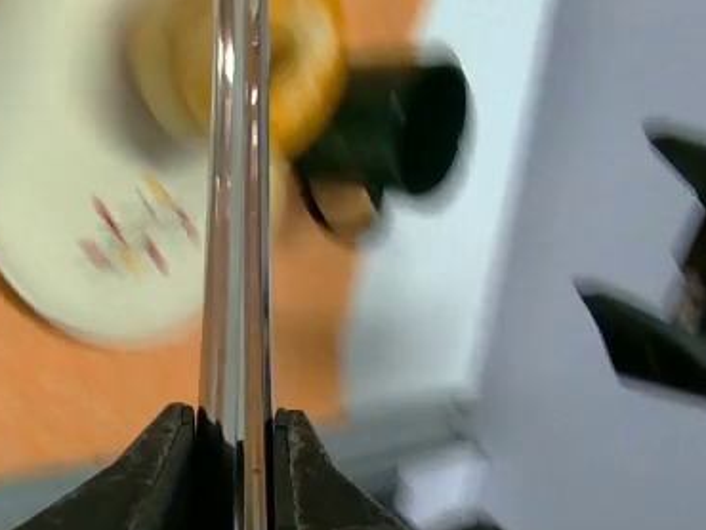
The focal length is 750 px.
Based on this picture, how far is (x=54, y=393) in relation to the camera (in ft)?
1.132

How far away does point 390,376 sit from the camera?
64.8cm

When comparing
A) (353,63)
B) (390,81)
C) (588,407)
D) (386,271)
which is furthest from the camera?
(588,407)

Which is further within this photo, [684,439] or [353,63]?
[684,439]

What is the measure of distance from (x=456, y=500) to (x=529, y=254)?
0.285 meters

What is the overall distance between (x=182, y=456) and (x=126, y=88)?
0.923 feet

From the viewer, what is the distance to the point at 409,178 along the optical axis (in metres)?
0.467

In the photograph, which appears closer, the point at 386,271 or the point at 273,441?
the point at 273,441

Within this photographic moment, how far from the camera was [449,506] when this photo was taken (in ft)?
2.653

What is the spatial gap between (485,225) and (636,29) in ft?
0.888

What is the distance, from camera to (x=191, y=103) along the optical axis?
0.342 metres

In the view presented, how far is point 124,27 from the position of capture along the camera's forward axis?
349 millimetres

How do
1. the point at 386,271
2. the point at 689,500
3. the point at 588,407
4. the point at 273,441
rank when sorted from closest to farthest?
the point at 273,441 → the point at 386,271 → the point at 689,500 → the point at 588,407

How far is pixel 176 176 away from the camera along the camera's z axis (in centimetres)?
39.0

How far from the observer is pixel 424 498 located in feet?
2.461

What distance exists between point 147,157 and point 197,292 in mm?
83

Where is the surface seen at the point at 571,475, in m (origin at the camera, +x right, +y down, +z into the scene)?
(0.235, 0.229, 0.821)

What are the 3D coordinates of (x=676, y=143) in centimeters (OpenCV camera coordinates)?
(15.7, -5.8, 39.4)

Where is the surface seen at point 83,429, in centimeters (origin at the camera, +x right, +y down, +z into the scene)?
(-13.6, 8.3, 35.9)

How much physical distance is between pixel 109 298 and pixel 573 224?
604mm

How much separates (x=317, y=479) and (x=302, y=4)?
0.924ft

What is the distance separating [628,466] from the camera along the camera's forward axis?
0.794 meters

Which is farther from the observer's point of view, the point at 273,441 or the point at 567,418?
the point at 567,418
